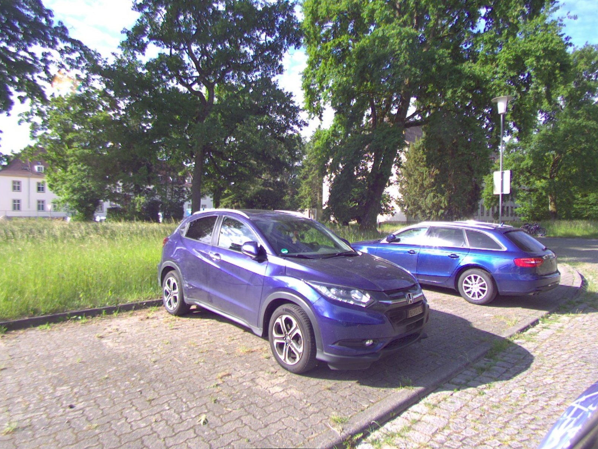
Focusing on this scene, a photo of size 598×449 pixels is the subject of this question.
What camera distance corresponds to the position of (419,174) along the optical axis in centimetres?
4318

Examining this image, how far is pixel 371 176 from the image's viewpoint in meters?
28.6

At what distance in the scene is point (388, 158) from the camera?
71.0 feet

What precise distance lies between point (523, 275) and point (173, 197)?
40992mm

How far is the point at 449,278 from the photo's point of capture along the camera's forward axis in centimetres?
735

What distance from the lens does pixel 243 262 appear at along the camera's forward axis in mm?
4305

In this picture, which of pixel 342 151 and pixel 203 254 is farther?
pixel 342 151

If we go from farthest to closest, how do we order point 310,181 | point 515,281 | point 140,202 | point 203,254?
point 310,181
point 140,202
point 515,281
point 203,254

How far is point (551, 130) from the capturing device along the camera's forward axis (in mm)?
46971

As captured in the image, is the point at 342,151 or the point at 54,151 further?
the point at 54,151

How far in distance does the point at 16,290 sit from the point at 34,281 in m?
0.26

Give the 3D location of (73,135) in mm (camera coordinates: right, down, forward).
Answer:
(-25373, -9619, 40656)

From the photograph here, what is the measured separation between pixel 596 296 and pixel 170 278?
8377 millimetres

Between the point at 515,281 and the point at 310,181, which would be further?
the point at 310,181

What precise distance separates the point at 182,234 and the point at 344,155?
2158 cm

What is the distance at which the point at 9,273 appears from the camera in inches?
232

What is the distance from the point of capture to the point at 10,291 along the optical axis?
17.2 ft

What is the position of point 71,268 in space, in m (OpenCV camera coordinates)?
(-3.87, 0.73, 6.17)

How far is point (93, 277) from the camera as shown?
6229 millimetres

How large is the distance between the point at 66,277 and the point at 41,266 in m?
0.69

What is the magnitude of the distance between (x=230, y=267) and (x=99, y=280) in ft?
10.5

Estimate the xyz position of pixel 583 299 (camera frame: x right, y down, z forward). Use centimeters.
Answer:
(560, 142, 754)

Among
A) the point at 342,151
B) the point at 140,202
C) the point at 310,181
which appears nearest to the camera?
the point at 342,151
